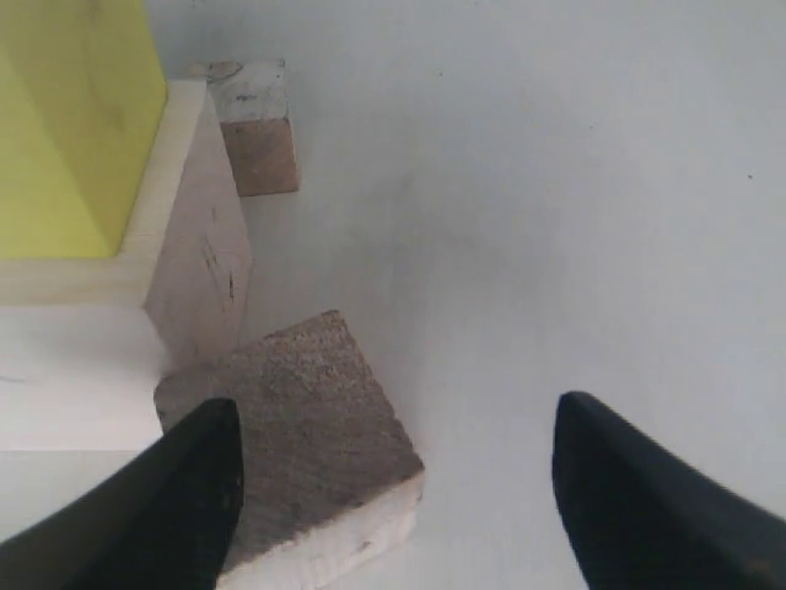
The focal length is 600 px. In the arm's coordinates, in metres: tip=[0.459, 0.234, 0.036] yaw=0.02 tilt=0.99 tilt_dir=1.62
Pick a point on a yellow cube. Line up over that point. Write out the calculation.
Yellow cube: at (82, 85)
Where the gripper would land: (398, 470)
Offset right in the picture ≈ -0.063 m
Offset up in the picture ≈ 0.056 m
Picture right, in the arm's axes = (cos(yaw), sin(yaw)) = (cos(0.02), sin(0.02)) = (1.000, 0.020)
Picture up, in the arm's axes = (-sin(yaw), cos(yaw)) = (-0.020, 1.000)
Move = offset right · picture right + offset up · picture up = -0.063 · (1.000, 0.020) + 0.056 · (-0.020, 1.000) = (-0.064, 0.055) m
Goal = tip + move = (0.459, 0.234) + (-0.064, 0.055) = (0.395, 0.289) m
Distance to move = √((-0.064)² + 0.055²) = 0.084 m
Lined up before moving (within 0.02 m)? 0.084 ≥ 0.02, so no
